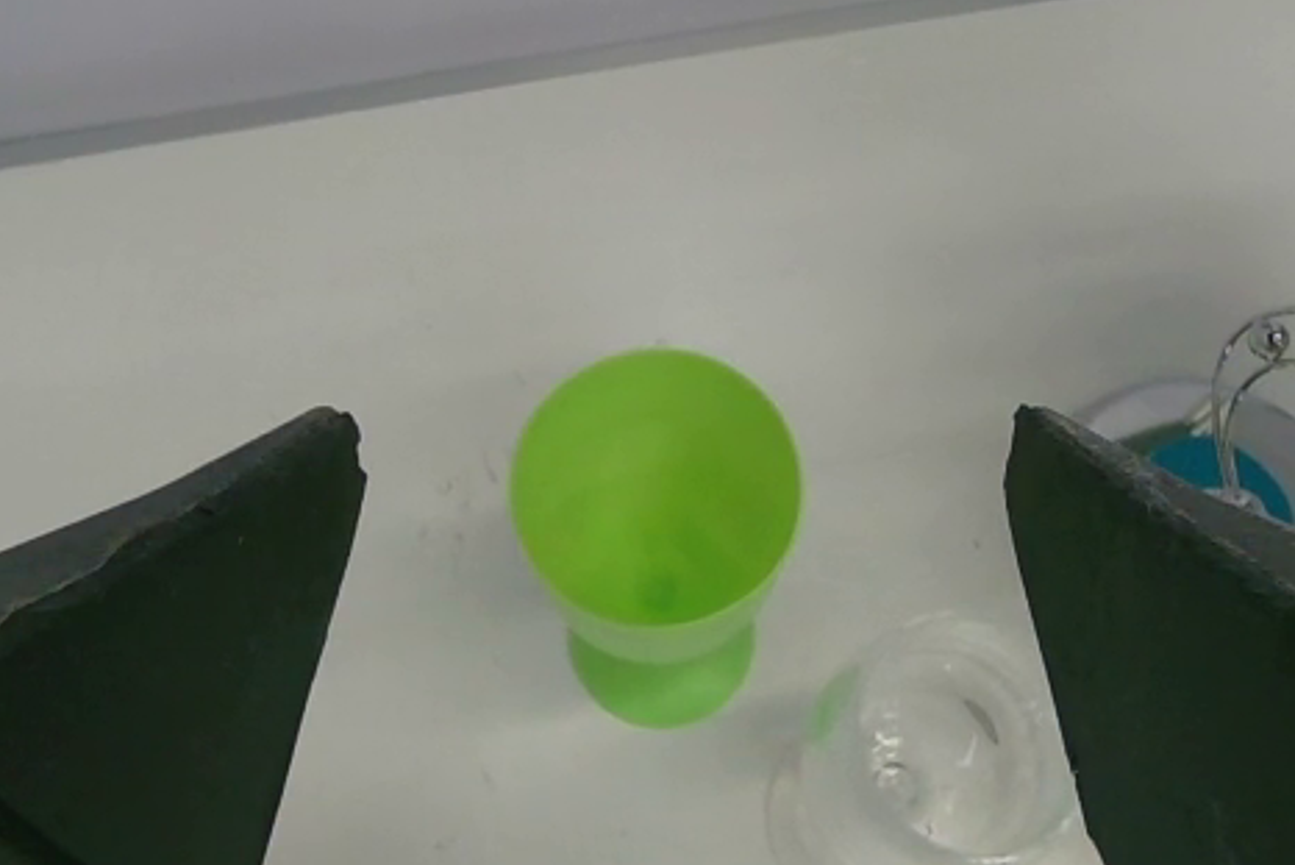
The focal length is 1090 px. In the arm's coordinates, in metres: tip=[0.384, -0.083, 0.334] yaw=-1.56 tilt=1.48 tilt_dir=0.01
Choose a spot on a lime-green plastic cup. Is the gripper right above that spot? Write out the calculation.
Lime-green plastic cup: pixel (657, 471)
Spot straight below the gripper: (666, 820)
Gap right in the image ≈ -0.006 m
Gap up in the image ≈ 0.091 m
Image right, in the arm's axes = (cos(yaw), sin(yaw)) = (cos(-1.56), sin(-1.56)) = (0.011, -1.000)
Image up, in the arm's axes = (-sin(yaw), cos(yaw)) = (1.000, 0.011)
Move = gap right · image right + gap up · image up = -0.006 · (0.011, -1.000) + 0.091 · (1.000, 0.011) = (0.091, 0.007) m
Target = tip + move = (0.384, -0.083) + (0.091, 0.007) = (0.475, -0.076) m
Distance to move = √(0.091² + 0.007²) = 0.091 m
Lined up (within 0.02 m)? 0.091 ≥ 0.02, so no
